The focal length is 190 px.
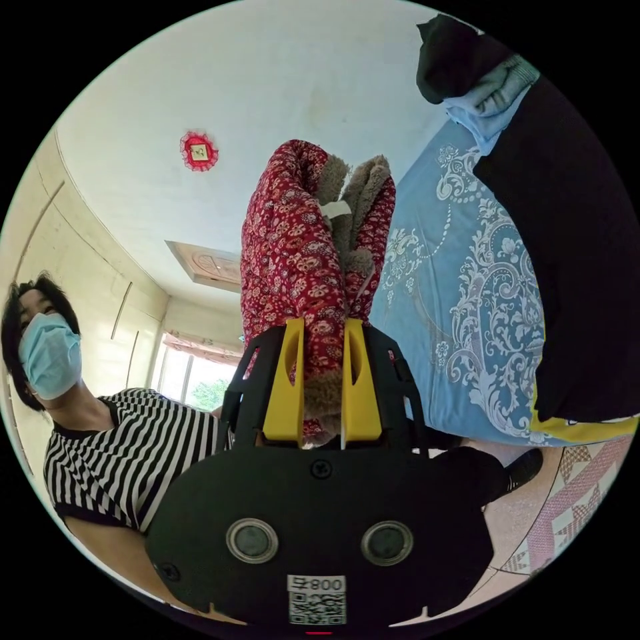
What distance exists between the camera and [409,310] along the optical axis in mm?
470

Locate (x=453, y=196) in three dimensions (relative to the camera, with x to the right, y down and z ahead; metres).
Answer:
(0.333, -0.331, 0.341)

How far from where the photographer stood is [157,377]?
8.277ft

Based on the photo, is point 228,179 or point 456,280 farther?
point 228,179

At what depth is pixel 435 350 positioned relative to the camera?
0.351 metres

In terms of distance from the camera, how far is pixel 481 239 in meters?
0.262

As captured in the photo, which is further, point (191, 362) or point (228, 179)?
point (191, 362)

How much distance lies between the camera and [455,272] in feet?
1.087

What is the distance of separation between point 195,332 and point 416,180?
338.1 centimetres

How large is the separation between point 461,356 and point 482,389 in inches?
2.94

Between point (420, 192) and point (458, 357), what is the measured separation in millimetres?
536

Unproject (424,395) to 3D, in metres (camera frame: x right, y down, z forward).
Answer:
(0.211, 0.143, 0.342)

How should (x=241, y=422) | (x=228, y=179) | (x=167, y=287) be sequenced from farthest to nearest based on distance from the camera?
(x=167, y=287) > (x=228, y=179) > (x=241, y=422)

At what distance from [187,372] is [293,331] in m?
3.620

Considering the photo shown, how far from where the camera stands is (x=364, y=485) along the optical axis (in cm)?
4.0

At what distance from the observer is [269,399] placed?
70 mm

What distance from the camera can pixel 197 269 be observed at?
6.088 ft
